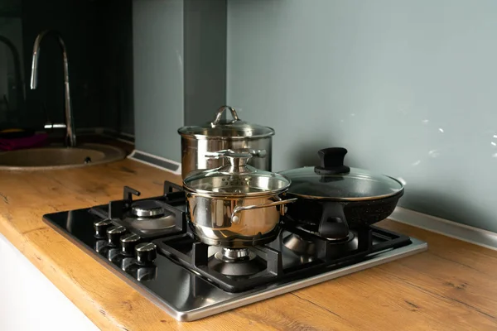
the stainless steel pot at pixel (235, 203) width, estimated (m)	0.19
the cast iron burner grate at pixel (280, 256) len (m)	0.46
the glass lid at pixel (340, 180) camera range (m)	1.69
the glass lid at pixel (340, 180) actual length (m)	0.25
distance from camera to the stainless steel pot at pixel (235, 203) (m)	1.46
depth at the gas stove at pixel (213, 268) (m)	1.51
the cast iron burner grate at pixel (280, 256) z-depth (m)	1.47
